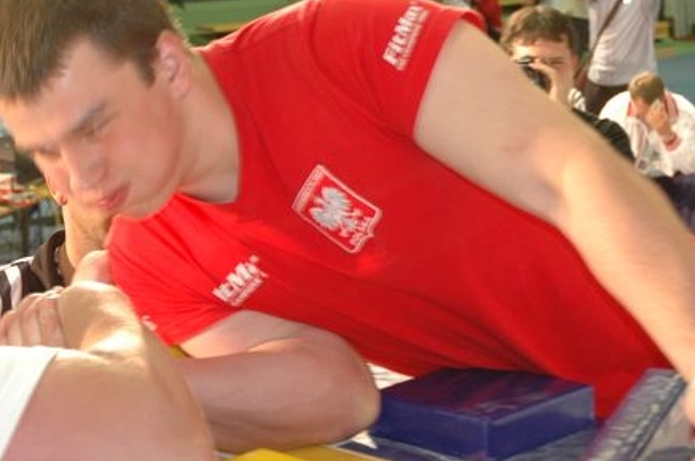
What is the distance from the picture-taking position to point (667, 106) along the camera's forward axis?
26.8ft

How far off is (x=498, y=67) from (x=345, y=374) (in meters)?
0.55

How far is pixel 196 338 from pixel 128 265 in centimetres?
18

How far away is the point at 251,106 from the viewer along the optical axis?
2.27 meters

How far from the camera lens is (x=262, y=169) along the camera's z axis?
2.25 meters

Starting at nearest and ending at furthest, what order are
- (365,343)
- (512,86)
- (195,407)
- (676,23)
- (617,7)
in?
(195,407) < (512,86) < (365,343) < (617,7) < (676,23)

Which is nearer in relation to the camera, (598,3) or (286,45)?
(286,45)

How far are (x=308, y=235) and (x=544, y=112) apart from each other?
43cm

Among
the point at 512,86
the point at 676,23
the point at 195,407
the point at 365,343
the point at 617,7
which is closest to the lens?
the point at 195,407

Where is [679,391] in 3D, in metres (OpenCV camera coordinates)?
(0.43, 0.21, 1.86)

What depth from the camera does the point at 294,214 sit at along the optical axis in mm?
2239

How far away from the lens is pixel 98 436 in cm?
161

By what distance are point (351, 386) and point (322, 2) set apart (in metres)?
0.62

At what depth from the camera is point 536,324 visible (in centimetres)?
237

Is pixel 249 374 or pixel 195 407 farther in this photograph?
pixel 249 374

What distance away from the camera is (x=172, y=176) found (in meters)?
2.15

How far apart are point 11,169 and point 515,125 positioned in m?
8.18

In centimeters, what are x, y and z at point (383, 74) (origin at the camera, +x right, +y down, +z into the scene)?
(5, -24, 216)

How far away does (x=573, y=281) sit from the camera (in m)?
2.30

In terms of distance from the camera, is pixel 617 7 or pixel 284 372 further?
pixel 617 7

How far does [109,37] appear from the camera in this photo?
6.56 feet

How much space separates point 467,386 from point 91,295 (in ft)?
2.17

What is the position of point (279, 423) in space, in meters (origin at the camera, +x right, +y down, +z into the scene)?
(-0.11, 0.30, 2.23)
